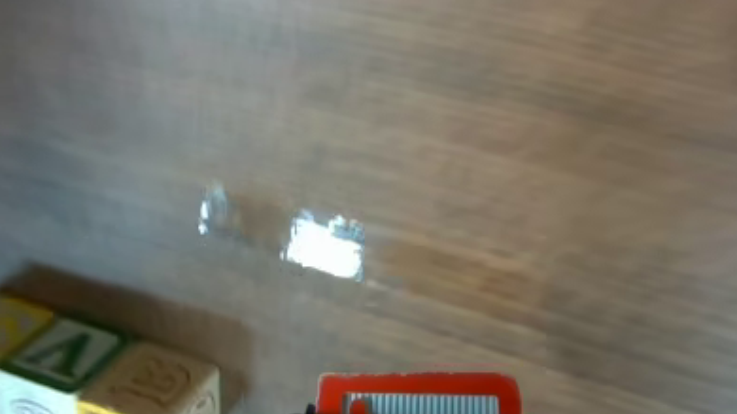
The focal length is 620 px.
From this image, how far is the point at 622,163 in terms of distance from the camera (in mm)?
132

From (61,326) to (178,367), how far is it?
1.73 inches

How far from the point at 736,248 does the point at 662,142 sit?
0.101 feet

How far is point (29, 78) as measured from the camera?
17.8cm

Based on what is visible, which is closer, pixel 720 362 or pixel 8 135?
pixel 720 362

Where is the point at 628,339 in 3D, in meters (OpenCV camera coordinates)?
(0.066, 0.034, 0.150)

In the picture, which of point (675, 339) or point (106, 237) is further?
point (106, 237)

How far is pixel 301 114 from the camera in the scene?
154 mm

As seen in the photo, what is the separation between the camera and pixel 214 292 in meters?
0.190

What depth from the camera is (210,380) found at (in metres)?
0.200

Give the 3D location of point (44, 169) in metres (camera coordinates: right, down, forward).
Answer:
(-0.096, -0.011, 0.191)

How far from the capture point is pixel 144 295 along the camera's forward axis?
200 mm

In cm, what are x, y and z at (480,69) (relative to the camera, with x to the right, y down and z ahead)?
(2.5, -3.0, 13.5)

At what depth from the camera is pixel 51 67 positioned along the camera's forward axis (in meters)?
0.174

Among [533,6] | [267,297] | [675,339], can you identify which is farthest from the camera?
[267,297]

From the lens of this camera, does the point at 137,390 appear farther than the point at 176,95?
Yes

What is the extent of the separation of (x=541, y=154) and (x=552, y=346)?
54mm

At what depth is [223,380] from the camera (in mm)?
206

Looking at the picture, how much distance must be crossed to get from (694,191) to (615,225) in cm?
1.9

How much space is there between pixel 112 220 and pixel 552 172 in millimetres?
130

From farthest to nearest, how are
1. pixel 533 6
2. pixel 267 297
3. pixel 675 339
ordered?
pixel 267 297, pixel 675 339, pixel 533 6

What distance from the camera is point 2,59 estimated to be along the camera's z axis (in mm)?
178
